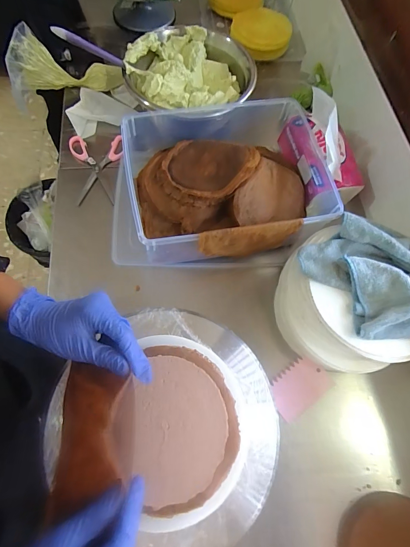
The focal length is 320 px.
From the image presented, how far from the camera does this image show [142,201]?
0.658m

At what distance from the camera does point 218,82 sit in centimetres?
72.2

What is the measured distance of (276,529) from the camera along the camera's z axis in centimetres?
51.0

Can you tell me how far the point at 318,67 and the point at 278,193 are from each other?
0.394 m

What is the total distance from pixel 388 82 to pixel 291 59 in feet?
1.232

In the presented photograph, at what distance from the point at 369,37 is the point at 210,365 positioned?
2.509 ft

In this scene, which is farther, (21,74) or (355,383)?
(21,74)

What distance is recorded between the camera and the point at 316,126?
0.642 metres

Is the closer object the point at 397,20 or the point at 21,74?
the point at 397,20

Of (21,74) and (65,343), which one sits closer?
(65,343)

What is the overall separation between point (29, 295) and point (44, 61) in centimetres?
69.9

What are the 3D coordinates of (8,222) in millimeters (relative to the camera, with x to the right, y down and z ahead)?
(-723, -190, 1139)

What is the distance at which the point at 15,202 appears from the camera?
1.126 meters

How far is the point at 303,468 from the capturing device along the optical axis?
54.2 centimetres

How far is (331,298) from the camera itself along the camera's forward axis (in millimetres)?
513

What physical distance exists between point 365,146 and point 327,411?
0.528m

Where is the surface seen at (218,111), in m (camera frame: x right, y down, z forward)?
(0.027, -0.331, 0.638)

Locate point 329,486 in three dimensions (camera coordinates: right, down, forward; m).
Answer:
(0.196, 0.335, 0.535)

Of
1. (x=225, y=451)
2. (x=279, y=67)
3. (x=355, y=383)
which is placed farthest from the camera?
(x=279, y=67)

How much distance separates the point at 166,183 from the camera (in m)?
0.606

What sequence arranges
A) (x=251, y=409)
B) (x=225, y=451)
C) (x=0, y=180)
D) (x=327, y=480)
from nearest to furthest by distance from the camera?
(x=225, y=451), (x=251, y=409), (x=327, y=480), (x=0, y=180)

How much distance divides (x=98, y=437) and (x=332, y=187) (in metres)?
0.570

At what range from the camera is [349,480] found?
541 mm
